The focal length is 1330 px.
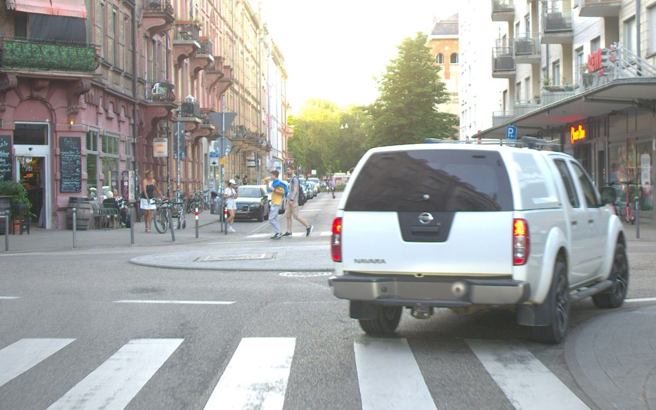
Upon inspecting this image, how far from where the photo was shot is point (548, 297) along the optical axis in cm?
1110

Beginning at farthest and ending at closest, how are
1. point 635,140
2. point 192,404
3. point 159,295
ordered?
point 635,140 → point 159,295 → point 192,404

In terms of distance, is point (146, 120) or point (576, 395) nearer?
point (576, 395)

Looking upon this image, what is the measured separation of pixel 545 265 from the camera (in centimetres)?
1083

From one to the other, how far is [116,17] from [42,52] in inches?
294

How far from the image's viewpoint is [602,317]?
551 inches

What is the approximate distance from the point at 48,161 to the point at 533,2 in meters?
24.4

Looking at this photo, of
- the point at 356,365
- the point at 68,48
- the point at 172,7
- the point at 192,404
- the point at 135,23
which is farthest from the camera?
the point at 172,7

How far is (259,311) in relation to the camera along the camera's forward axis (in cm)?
1446

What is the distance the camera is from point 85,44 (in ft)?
125

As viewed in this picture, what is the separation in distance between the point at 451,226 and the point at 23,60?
27.9 metres

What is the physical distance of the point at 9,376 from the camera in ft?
32.5

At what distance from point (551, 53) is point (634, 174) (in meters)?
16.9

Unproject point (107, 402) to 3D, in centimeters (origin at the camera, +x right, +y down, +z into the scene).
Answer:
(-146, 130, 883)

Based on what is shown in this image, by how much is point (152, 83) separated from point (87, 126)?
11.4 metres

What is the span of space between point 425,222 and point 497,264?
0.68 meters

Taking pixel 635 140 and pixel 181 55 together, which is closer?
pixel 635 140

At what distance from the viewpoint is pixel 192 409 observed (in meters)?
8.69

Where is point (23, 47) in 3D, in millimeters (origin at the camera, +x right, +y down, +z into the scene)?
(-8390, -4312, 36797)

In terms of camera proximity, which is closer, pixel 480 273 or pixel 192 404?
pixel 192 404

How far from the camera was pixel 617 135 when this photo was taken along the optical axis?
4320 cm

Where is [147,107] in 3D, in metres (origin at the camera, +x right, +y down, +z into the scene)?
(-6.73, -3.61, 49.58)

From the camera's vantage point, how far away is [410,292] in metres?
11.0
